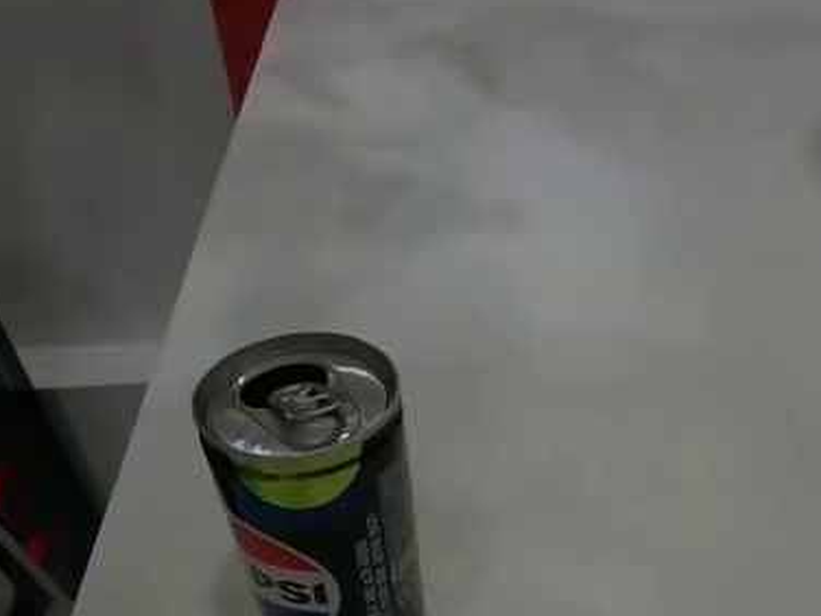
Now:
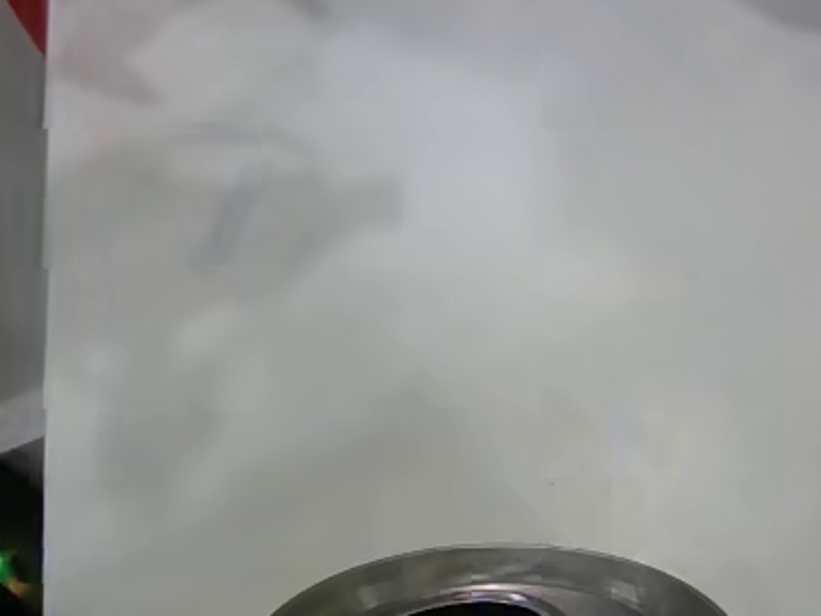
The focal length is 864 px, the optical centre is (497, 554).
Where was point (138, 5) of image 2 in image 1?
[345, 46]
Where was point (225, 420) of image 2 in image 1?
[341, 321]
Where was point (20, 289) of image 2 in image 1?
[113, 257]
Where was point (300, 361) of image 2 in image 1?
[415, 300]
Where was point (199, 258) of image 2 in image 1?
[349, 214]
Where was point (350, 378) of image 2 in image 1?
[454, 322]
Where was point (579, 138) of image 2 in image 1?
[681, 228]
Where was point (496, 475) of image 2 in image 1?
[559, 413]
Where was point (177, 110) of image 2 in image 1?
[358, 118]
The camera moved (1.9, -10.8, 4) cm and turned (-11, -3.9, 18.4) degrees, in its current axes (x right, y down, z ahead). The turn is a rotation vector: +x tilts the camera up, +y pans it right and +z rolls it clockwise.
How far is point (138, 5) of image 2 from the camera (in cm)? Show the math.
Same point in image 1: (345, 46)
Lens distortion: too large to triangulate
Depth by eye ≈ 56.5 cm
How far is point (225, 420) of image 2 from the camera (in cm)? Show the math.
Same point in image 1: (341, 321)
Lens distortion: small
Without the rotation = (341, 321) rotated by (11, 3.9, -18.4) degrees = (296, 196)
Disparity in y = 196 − 420 = -224 px
Pixels from centre = 196 − 554 = -358 px
Depth = (focal length × move down − pixels from centre × move ahead) / disparity = (864 × (-10.8) − (-358) × 4) / (-224) = (-9331.2 − (-1432)) / (-224) = -7899.2 / (-224) = 35.3 cm
